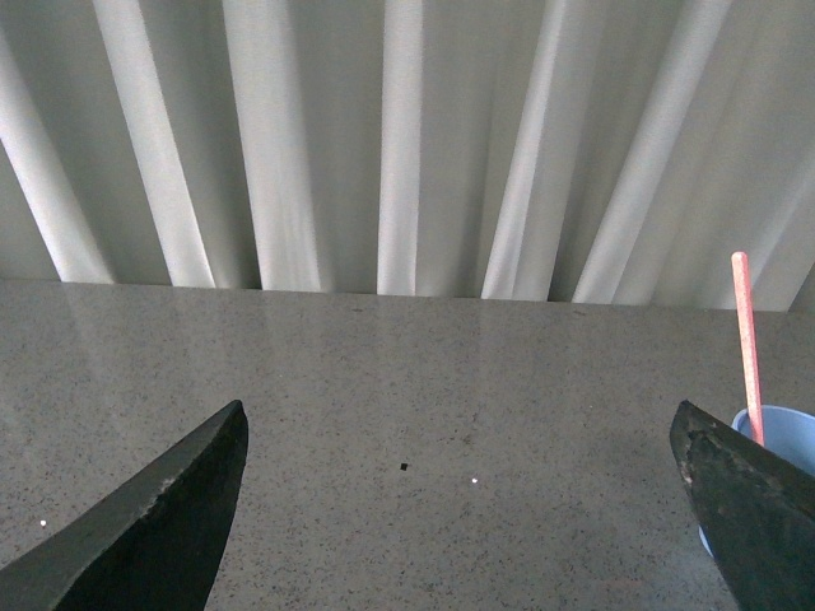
* **the cup located at (778,434) forward offset from the gripper tips along the gripper's pointing direction:** 0.185 metres
* **lateral correction for the cup located at (778,434):** right
